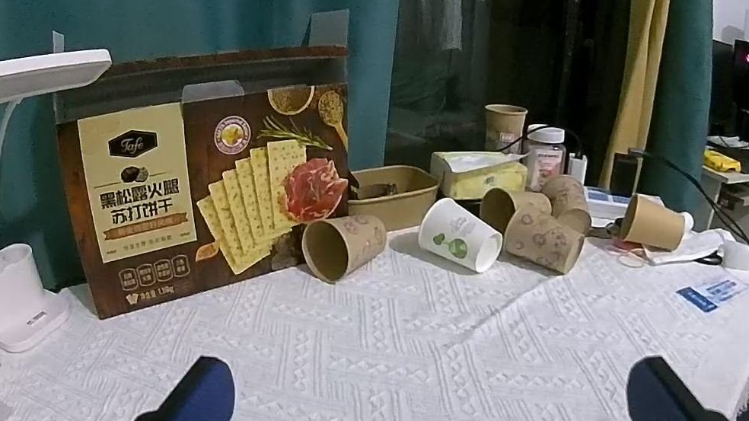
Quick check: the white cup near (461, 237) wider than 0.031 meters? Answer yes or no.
Yes
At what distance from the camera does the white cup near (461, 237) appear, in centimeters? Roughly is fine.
Roughly 55 centimeters
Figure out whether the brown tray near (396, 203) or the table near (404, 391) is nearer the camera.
The table
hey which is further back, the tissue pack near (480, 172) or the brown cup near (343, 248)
The tissue pack
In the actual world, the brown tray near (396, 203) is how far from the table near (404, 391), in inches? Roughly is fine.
Roughly 12 inches
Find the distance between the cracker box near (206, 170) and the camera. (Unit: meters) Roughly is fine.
Roughly 0.44 meters
